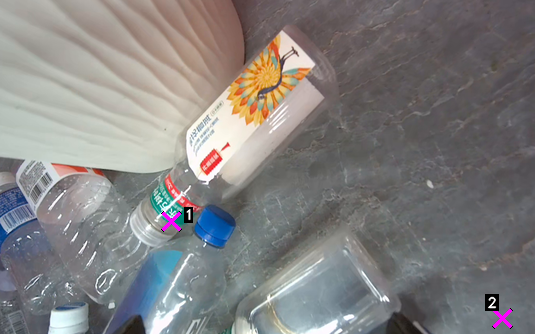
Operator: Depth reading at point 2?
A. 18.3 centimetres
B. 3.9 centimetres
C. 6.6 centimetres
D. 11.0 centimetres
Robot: A.
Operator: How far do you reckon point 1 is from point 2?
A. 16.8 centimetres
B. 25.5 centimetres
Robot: B.
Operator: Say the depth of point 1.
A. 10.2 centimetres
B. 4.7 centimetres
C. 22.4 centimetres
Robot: C.
